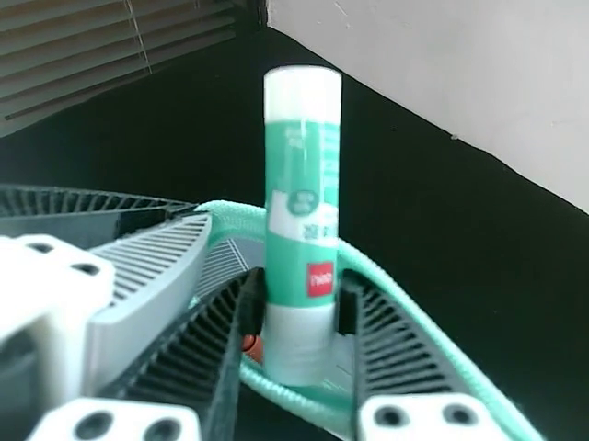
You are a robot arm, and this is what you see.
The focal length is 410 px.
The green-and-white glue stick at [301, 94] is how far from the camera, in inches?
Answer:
The depth is 4.2 in.
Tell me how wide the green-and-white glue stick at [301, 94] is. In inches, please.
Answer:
I'd say 0.8 in.
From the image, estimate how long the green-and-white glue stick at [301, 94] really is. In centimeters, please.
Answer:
Probably 8.9 cm.
